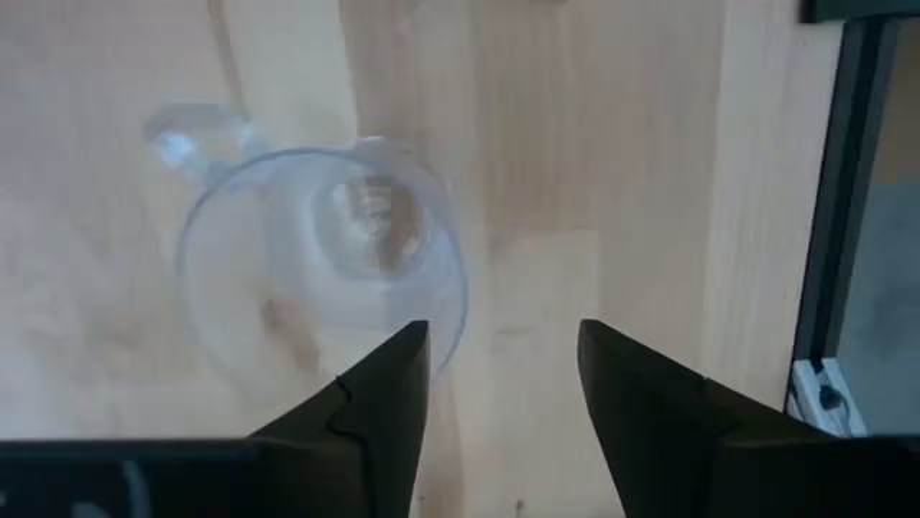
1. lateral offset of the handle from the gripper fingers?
Left: 11.3cm.
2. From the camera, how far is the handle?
About 18.2cm.
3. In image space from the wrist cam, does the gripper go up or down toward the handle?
Up.
